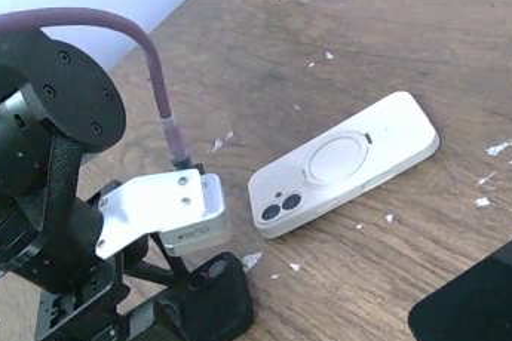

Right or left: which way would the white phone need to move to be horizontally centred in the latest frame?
left
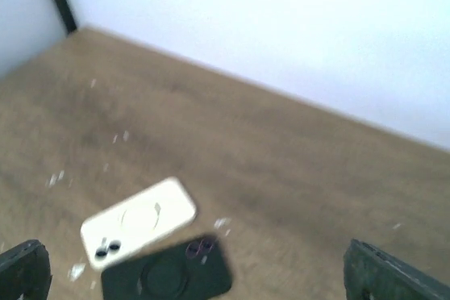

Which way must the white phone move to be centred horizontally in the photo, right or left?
right
